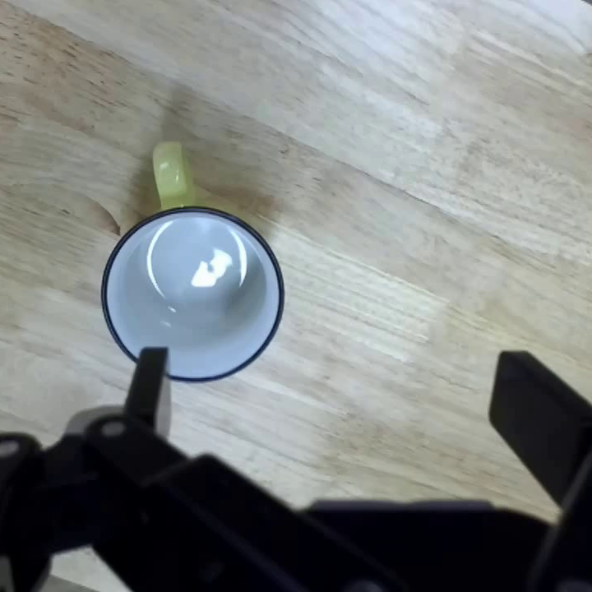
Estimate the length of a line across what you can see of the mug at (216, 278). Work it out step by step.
Actual size ~ 9.0 cm
Edge pixels: (121, 238), (282, 306)
Apparent size = sqrt((282 - 121)**2 + (306 - 238)**2) = 175 px
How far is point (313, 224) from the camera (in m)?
0.390
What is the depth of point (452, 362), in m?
0.419
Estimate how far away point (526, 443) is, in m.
0.143
